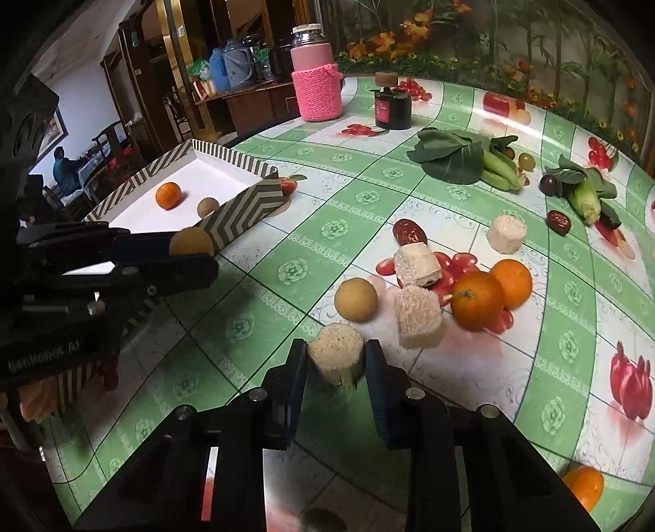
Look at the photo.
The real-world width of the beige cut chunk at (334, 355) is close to 2.6 centimeters.
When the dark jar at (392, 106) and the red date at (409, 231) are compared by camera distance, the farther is the dark jar.
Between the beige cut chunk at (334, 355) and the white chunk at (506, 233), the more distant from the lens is the white chunk.
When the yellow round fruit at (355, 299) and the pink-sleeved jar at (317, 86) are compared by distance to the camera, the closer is the yellow round fruit.
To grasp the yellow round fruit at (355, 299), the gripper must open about 2.4 centimeters.
